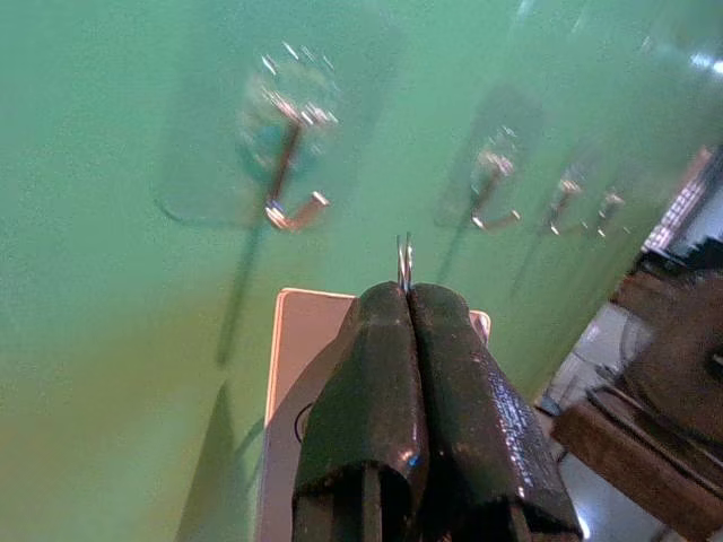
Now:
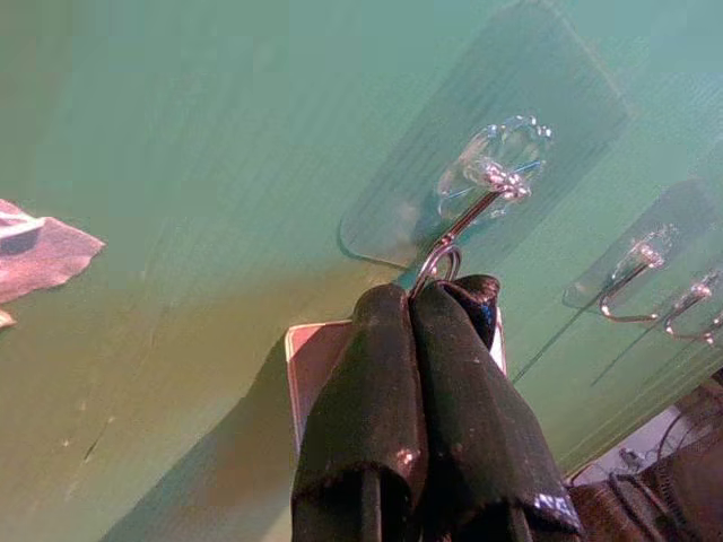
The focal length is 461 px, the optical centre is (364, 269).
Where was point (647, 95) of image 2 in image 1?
[412, 7]
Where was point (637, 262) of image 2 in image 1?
[489, 169]
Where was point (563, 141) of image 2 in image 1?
[344, 63]
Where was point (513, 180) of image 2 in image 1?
[314, 110]
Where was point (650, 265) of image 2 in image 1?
[502, 170]
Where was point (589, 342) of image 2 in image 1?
[484, 259]
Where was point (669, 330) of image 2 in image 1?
[554, 231]
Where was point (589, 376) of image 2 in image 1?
[502, 293]
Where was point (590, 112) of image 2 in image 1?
[362, 32]
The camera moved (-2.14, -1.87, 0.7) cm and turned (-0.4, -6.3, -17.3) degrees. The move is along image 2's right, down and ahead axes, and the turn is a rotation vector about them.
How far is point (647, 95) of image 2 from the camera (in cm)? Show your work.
Same point in image 1: (412, 7)
Lens distortion: small
Without the rotation = (412, 7) rotated by (0.4, 6.3, 17.3) degrees = (543, 30)
Disparity in x = 543 - 647 = -104 px
Pixels from centre = 543 - 364 = 179 px
Depth = (focal length × move right - pixels from centre × move ahead) / disparity = (461 × (-2.14) - 179 × 0.7) / (-104) = (-986.54 - 125.3) / (-104) = -1111.84 / (-104) = 10.7 cm
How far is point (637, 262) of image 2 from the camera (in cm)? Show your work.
Same point in image 1: (489, 169)
Lens distortion: small
Without the rotation = (489, 169) rotated by (0.4, 6.3, 17.3) degrees = (571, 213)
Disparity in x = 571 - 637 = -66 px
Pixels from centre = 571 - 364 = 207 px
Depth = (focal length × move right - pixels from centre × move ahead) / disparity = (461 × (-2.14) - 207 × 0.7) / (-66) = (-986.54 - 144.9) / (-66) = -1131.44 / (-66) = 17.1 cm
